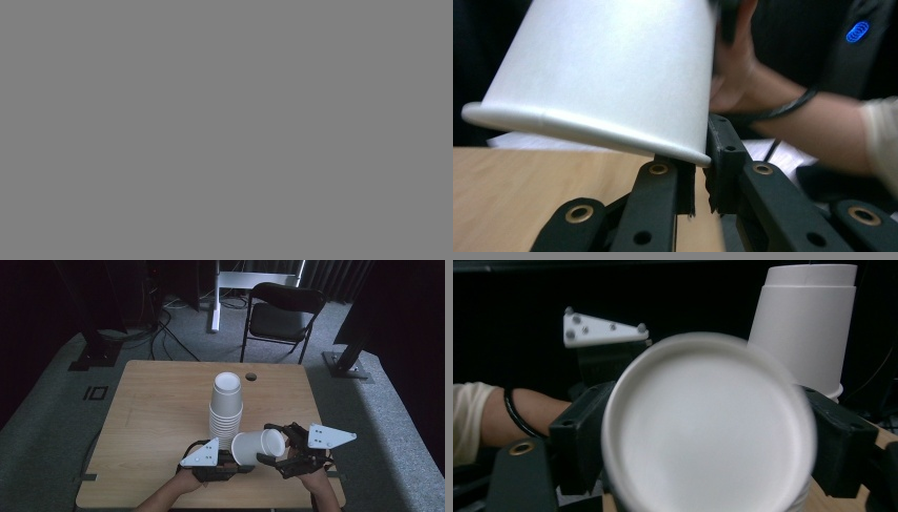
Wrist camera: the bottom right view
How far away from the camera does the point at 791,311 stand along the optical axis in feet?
0.56

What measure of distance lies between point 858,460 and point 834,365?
13.5 cm

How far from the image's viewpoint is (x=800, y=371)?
175mm

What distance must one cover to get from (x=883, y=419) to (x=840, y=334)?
5.953ft

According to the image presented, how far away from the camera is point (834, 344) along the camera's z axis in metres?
0.17

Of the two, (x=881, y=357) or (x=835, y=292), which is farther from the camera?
(x=881, y=357)

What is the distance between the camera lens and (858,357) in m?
1.33

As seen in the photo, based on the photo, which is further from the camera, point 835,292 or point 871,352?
point 871,352

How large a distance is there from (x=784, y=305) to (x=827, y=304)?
0.03 metres

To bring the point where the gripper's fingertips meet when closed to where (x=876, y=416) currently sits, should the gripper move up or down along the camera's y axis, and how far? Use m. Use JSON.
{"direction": "down", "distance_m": 0.186}

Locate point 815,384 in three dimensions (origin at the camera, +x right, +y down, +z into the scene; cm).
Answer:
(11.0, -0.2, 17.7)

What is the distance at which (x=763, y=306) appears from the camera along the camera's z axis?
18.9 centimetres

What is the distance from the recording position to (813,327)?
16.8cm

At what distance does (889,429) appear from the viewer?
1.43m

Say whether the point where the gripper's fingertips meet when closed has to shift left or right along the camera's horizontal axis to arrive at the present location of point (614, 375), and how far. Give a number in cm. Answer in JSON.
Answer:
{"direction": "left", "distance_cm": 6.1}

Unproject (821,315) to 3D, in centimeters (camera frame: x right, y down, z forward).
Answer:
(10.7, -5.3, 16.6)

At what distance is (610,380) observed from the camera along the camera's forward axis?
200 millimetres

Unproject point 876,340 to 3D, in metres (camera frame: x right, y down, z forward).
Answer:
(1.112, -0.255, 1.244)

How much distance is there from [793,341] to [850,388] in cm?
160.1

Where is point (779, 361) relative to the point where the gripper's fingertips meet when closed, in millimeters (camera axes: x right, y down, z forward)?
(74, -28, 67)

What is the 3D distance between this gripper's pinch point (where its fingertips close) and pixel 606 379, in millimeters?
111

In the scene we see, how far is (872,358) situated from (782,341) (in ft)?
4.99

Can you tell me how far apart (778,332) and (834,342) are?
0.04 meters

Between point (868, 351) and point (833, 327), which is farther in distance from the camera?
point (868, 351)

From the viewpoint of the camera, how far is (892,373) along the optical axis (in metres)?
1.29
